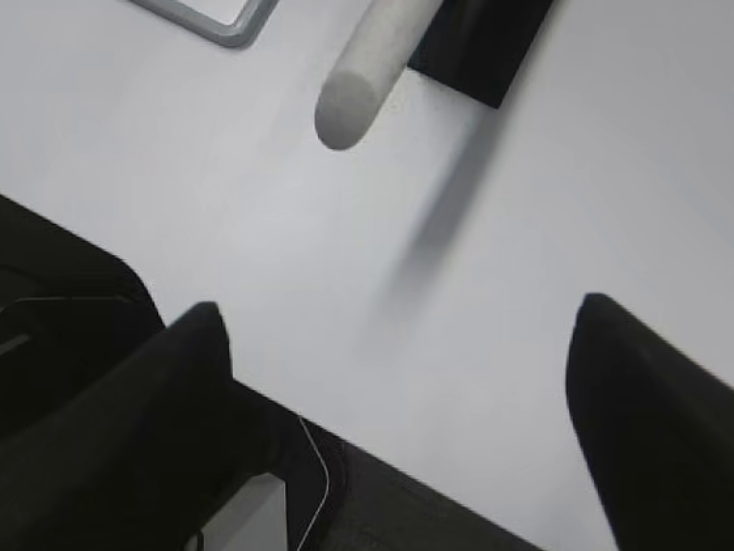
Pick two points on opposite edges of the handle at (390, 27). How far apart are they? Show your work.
Actual span: about 1.8 cm
Endpoints: (366, 13), (418, 43)
Apparent span = sqrt((418 - 366)^2 + (43 - 13)^2) = 60 px
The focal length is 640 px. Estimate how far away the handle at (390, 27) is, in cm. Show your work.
Distance from the camera = focal length * actual span / apparent span = 640 * 1.8 / 60 = 19.2 cm
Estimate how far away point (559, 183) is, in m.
0.33
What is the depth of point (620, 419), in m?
0.10
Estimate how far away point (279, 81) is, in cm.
33.9
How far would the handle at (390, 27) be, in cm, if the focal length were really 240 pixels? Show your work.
Distance from the camera = focal length * actual span / apparent span = 240 * 1.8 / 60 = 7.2 cm
